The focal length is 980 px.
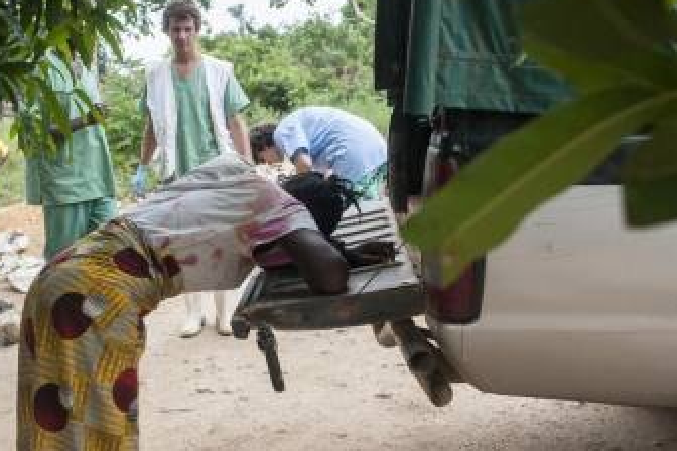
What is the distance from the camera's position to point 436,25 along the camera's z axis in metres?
2.46

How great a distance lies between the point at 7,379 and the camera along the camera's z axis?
5.55 metres

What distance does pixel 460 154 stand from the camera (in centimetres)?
238

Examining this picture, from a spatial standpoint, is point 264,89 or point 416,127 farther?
point 264,89

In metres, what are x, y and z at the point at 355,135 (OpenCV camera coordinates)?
(0.10, -0.52, 5.77)

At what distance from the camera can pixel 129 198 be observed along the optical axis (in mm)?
11643

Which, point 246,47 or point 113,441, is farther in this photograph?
point 246,47

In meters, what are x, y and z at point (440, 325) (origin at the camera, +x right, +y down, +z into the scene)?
(0.25, 0.25, 2.43)

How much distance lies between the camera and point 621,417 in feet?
12.9

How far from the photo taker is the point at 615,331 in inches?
92.1

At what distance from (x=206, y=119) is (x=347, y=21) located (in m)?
10.9

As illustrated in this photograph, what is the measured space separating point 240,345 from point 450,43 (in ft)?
11.5

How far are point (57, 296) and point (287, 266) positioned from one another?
639mm

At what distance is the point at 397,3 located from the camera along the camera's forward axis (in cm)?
337

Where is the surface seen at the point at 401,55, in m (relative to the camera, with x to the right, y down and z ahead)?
(0.21, -0.57, 3.38)

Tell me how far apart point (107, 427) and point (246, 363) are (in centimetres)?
297

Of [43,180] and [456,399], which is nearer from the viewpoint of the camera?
[456,399]

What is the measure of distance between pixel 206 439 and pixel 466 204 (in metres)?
3.97

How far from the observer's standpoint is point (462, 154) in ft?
7.80

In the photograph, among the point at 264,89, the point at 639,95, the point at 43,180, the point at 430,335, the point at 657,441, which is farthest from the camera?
the point at 264,89

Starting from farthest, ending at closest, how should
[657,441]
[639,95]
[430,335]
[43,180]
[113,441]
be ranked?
[43,180], [657,441], [430,335], [113,441], [639,95]

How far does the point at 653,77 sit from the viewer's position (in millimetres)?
438

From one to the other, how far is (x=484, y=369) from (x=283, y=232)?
0.63 meters
